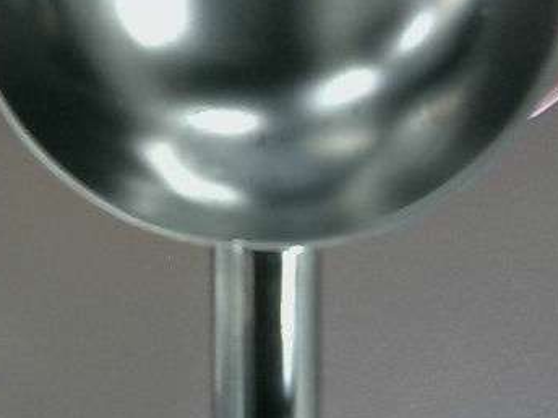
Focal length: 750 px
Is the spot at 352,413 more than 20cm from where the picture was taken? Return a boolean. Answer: True
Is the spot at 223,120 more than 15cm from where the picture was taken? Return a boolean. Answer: False
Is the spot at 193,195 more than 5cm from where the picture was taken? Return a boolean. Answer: True
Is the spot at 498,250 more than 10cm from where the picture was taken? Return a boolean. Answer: True
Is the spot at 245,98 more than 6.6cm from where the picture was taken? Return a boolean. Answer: True
